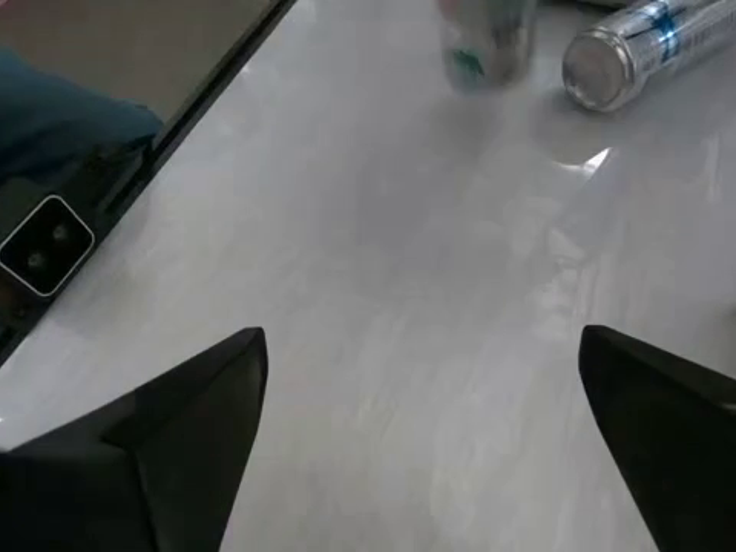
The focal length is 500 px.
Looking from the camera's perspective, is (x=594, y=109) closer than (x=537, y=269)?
No

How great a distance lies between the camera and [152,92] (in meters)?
1.383

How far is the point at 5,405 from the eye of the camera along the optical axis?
0.245 meters

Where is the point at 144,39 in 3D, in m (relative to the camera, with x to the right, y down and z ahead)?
(-0.665, -0.708, 1.492)

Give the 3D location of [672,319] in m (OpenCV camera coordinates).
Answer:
(0.174, 0.025, 0.281)

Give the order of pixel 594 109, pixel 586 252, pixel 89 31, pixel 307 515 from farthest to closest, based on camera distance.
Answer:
pixel 89 31 → pixel 594 109 → pixel 586 252 → pixel 307 515

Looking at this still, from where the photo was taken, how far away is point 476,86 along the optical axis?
36.5cm

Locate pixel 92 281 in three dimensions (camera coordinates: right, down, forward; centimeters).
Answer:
(-15.3, 0.3, 27.9)

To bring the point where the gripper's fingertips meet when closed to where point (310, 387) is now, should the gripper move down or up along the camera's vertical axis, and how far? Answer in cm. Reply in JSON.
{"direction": "down", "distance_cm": 3.8}

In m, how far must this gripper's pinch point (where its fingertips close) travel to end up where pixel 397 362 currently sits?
0.157

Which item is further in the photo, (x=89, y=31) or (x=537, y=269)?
(x=89, y=31)

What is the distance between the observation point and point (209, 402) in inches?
3.06

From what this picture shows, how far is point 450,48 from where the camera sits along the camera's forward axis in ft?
1.227

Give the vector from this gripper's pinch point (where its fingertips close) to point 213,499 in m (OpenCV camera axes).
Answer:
(-0.037, 0.017, -0.028)

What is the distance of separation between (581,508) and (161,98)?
145.1 centimetres

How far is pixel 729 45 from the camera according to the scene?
0.398 metres

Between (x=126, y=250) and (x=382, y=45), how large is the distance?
0.788ft

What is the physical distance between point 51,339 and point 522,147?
0.306 metres

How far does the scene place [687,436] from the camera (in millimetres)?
75

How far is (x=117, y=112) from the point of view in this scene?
581 mm

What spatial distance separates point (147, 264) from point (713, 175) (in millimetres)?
368

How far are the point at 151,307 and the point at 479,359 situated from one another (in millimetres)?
179

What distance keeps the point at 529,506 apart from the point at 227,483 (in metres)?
0.191

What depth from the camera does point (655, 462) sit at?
0.083 meters

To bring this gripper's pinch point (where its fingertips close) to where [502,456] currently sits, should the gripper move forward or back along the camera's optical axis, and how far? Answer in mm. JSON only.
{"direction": "forward", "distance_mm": 134}

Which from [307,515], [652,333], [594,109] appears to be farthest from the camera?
[594,109]

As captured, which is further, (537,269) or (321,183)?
(321,183)
